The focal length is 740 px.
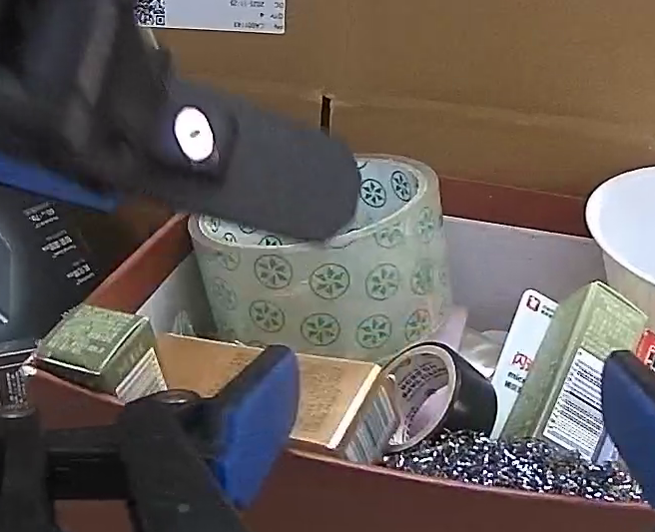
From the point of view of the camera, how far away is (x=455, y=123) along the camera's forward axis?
0.908 feet

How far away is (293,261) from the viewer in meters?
0.206

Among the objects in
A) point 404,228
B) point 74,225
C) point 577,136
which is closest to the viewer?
point 404,228

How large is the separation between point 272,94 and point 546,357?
0.502 ft

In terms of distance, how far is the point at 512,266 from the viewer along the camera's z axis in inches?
11.05

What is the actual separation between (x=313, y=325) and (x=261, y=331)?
15mm

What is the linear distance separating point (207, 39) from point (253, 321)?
0.409 ft

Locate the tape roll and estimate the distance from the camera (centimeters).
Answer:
(324,284), 21.2 centimeters

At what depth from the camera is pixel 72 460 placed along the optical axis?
8.4 centimetres

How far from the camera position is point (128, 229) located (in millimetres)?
331

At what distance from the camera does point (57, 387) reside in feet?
0.524

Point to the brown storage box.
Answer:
(453, 499)

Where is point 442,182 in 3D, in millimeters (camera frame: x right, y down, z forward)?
(45, -33, 287)

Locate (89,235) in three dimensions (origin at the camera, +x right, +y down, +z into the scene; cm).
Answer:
(-10.8, -1.2, 32.6)

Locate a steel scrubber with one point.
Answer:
(513,459)

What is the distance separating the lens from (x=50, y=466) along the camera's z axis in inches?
3.24

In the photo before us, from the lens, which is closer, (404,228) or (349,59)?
(404,228)

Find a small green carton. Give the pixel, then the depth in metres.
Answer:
(99,339), 0.169 metres

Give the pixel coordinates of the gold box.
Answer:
(319, 399)

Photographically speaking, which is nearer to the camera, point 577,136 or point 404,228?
point 404,228

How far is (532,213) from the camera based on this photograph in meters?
0.283
